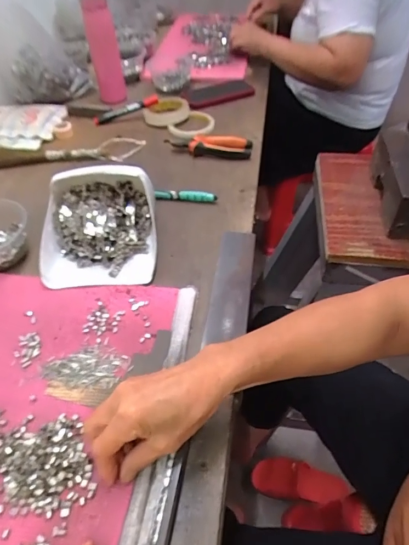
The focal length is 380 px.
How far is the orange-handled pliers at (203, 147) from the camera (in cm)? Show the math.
Edge pixels: (164, 141), (252, 148)
Actual size parallel to the image plane ≈ 17.2 cm
Size in pixels = √((252 - 164)² + (148 - 141)²) = 88 px
Distance from the camera = focal length · actual size / size in pixels = 380 · 17.2 / 88 = 74.3 cm
